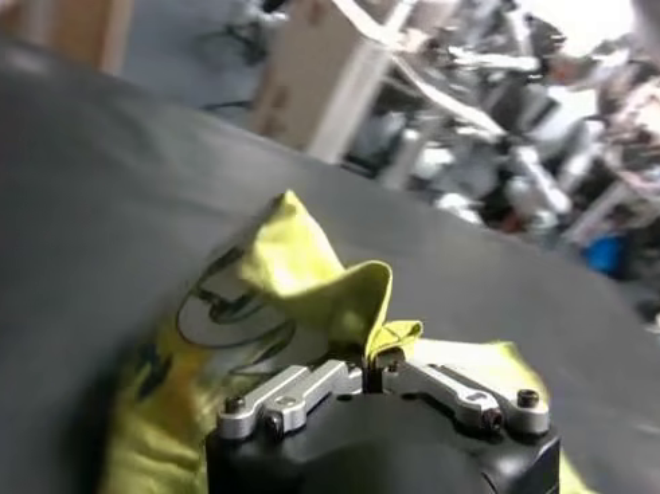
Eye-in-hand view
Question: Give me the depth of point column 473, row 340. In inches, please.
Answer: 21.4 in from the camera.

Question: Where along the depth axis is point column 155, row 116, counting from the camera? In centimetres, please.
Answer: The depth is 49.5 cm.

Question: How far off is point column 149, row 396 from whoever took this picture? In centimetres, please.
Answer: Roughly 25.8 cm from the viewpoint.

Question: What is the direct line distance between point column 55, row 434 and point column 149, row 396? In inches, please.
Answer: I'd say 1.9 in.

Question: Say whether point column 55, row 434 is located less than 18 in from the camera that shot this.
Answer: yes

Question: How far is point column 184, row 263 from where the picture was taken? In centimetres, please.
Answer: It's 37.3 cm away.

